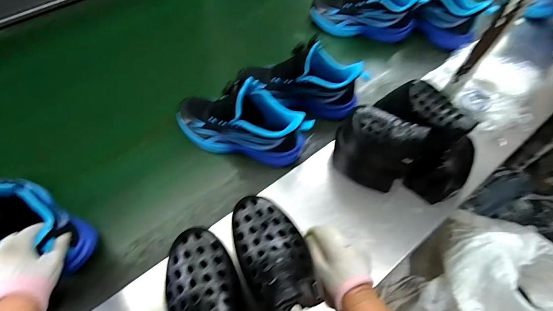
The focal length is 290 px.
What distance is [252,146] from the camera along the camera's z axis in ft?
1.788

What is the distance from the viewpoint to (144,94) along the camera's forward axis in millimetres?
1062

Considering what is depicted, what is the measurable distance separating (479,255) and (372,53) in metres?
0.552

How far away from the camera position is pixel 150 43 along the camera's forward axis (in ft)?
3.368

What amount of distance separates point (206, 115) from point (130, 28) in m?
0.621

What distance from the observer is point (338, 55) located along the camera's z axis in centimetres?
79.7

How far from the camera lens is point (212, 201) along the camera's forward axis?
1.790ft

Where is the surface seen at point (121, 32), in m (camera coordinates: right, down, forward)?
(-0.495, -0.394, 0.943)

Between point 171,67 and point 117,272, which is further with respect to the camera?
point 171,67

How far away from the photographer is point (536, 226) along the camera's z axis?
3.202ft

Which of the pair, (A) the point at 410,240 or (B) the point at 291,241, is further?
(A) the point at 410,240

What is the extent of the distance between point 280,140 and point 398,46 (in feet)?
1.697

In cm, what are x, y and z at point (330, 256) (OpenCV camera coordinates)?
(7.9, 14.7, 42.9)

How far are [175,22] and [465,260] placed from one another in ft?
3.669

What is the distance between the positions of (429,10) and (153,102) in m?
0.927

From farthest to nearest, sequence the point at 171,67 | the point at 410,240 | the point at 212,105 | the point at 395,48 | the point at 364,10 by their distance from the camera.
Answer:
the point at 171,67, the point at 395,48, the point at 364,10, the point at 212,105, the point at 410,240

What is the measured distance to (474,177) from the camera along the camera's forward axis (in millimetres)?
597

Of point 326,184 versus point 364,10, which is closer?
point 326,184

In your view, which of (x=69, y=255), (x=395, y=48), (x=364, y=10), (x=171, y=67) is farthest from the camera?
(x=171, y=67)

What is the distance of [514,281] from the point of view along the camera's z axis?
1.598 ft

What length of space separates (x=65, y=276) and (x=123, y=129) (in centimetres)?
67.7

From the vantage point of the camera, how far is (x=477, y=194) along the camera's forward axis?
0.940m

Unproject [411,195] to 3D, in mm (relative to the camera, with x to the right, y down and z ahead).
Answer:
(249, 74, 544)
